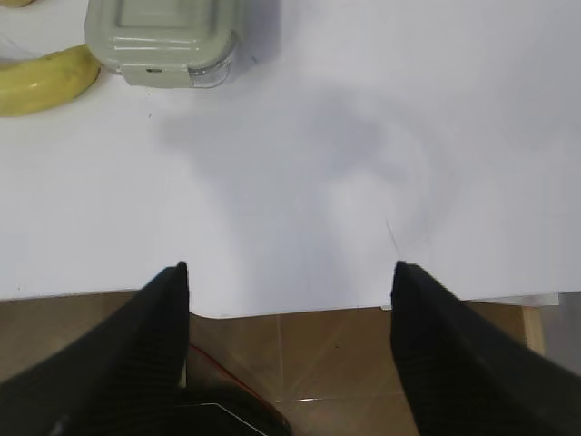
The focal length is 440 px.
Query: Operator question: is the lunch box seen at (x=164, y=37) on the right of the gripper? Yes or no?
Result: no
Query: In 3D, how far are the fingertips from the banana, in mm?
Result: 288
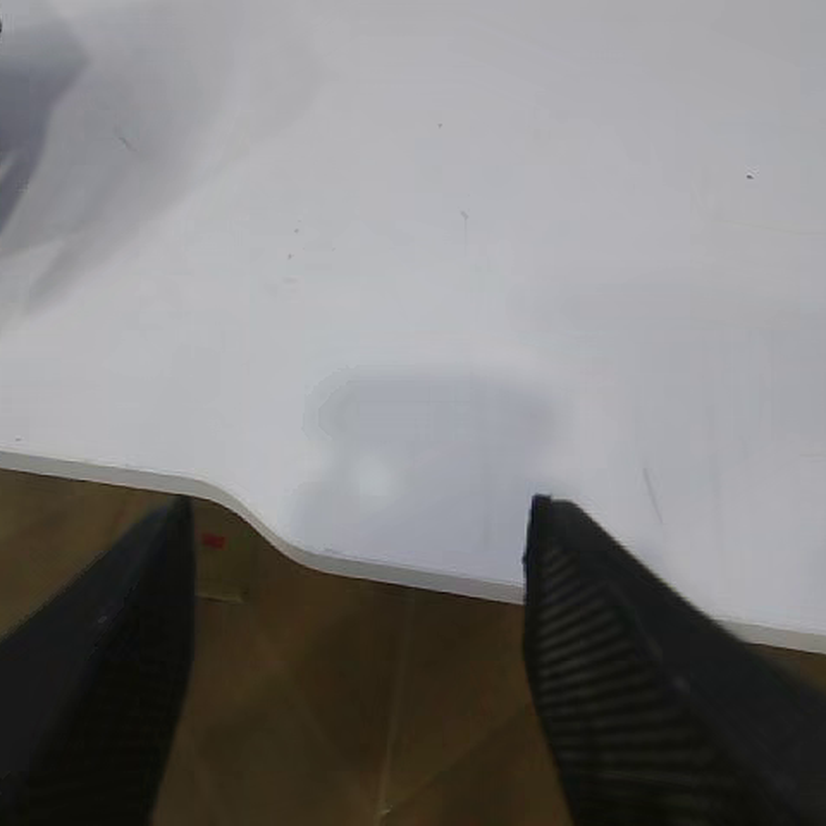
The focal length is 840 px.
Query: Operator question: is the curved cut-out seen at (x=289, y=542) on the right of the gripper? Yes or no?
Result: no
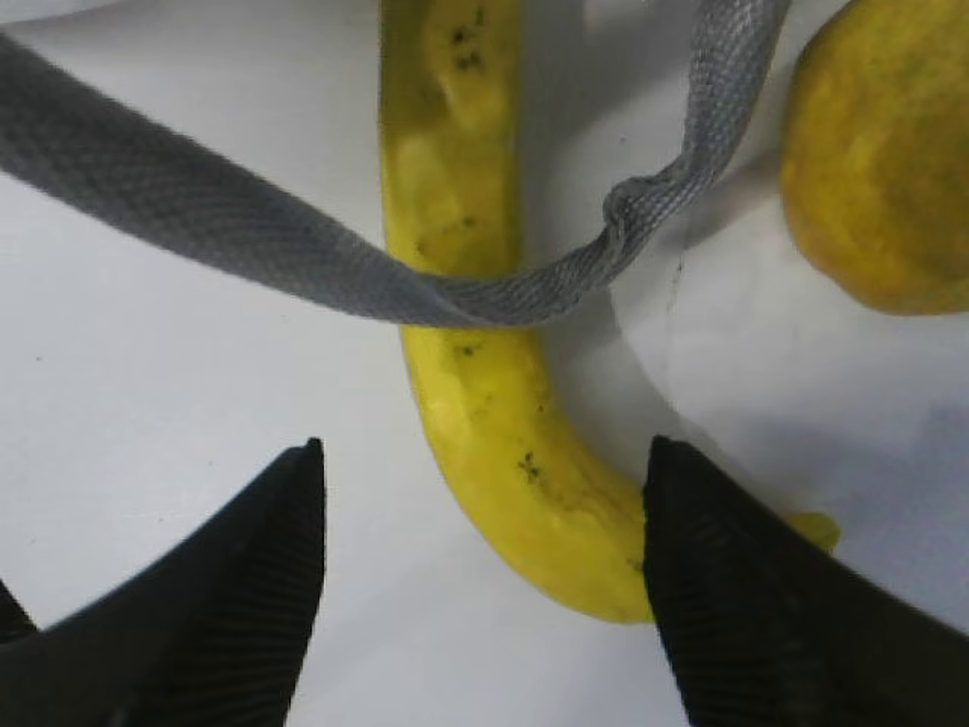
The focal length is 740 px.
Query: Operator question: is the pear seen at (x=886, y=168) on the right of the gripper? Yes or no?
Result: yes
